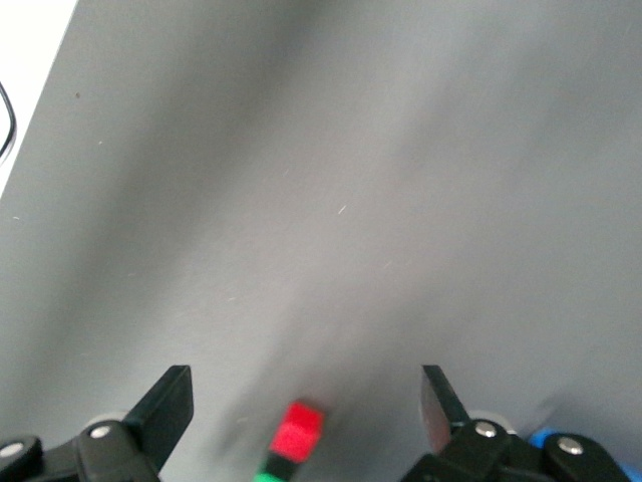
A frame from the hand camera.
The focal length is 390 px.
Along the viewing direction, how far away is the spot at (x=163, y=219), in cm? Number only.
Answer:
38.7
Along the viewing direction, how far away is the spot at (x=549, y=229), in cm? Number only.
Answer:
36.2
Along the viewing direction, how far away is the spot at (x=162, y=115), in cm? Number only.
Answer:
36.7
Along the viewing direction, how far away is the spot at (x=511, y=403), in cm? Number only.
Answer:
39.7
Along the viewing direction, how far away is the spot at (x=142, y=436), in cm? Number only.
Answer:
11.4
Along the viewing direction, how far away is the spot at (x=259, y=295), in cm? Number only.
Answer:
39.6
